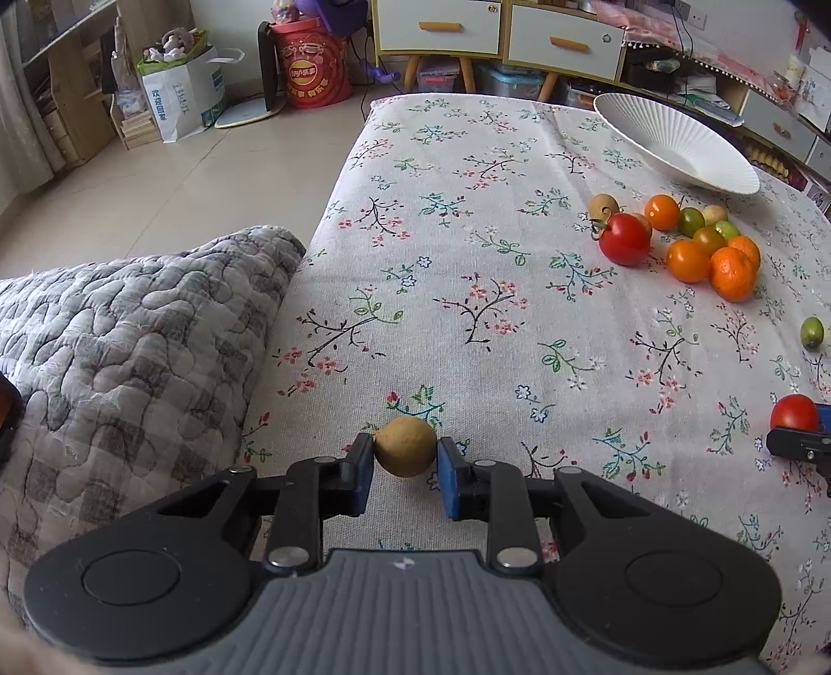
Checking the green fruit @ [691, 221] against the small brown round fruit @ [405, 444], the farther from the camera turns out to be the green fruit.
Measured in 3D, the distance from the green fruit @ [691, 221] to the white ribbed bowl @ [673, 142] is 7.3 inches.
Checking the floral cloth @ [454, 294] against the white ribbed bowl @ [673, 142], the farther from the camera turns out to be the white ribbed bowl.
To grasp the small brown round fruit @ [405, 444], the gripper must open about 0.9 inches.
